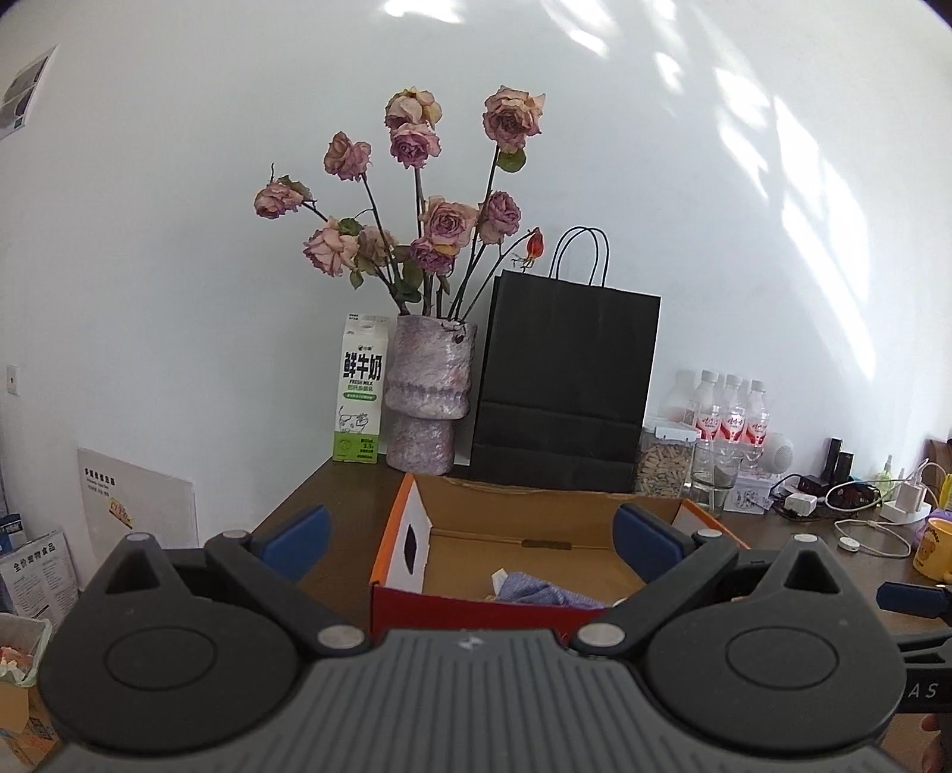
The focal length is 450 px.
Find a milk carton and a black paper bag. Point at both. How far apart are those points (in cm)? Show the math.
Milk carton: pixel (365, 333), depth ≈ 67.3 cm
Black paper bag: pixel (570, 352), depth ≈ 66.1 cm
Difference in the image plane ≈ 31.6 cm
Depth difference = 67.3 - 66.1 = 1.2 cm
Distance = √(difference in the image plane² + depth difference²) = √(31.6² + 1.2²) = 31.6 cm
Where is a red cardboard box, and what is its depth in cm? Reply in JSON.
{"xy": [451, 533], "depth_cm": 48.5}
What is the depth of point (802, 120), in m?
0.68
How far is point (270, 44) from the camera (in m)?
0.67
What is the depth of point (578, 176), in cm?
71.8
